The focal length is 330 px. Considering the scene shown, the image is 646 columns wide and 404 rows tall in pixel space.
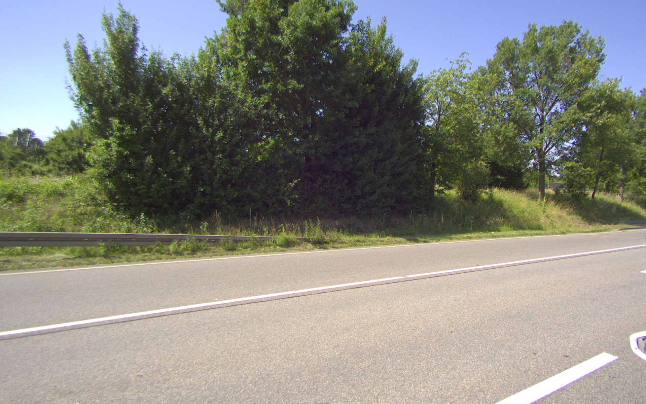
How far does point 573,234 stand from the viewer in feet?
56.1

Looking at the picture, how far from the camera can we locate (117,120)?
11545 mm

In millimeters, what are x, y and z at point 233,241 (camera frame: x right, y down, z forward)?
(-2722, 1049, 9786)

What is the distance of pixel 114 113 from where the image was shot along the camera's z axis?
1143 centimetres

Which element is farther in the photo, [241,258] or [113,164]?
[113,164]

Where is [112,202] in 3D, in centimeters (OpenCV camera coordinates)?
(-758, -7, 1181)

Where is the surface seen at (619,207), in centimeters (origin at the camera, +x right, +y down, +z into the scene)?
(2943, 29, 3314)

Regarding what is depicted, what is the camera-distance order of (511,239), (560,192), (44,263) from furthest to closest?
(560,192) > (511,239) > (44,263)

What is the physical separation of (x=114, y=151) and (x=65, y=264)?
17.4ft

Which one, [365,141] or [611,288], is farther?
[365,141]

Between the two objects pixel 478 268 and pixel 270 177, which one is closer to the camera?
pixel 478 268

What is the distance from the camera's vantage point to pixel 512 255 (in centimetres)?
956

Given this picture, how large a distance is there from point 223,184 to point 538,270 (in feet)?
35.8

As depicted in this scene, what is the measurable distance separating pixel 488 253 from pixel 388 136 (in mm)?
8127

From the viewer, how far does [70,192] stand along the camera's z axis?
12.0 meters

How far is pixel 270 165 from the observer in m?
14.7

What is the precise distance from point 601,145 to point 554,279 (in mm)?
36865

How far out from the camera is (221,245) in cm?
958

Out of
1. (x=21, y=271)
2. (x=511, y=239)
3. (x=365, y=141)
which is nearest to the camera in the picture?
(x=21, y=271)

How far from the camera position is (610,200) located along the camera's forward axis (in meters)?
33.4

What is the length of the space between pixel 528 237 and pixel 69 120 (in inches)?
2024

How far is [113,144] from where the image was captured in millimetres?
10867

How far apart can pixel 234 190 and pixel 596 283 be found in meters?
11.1
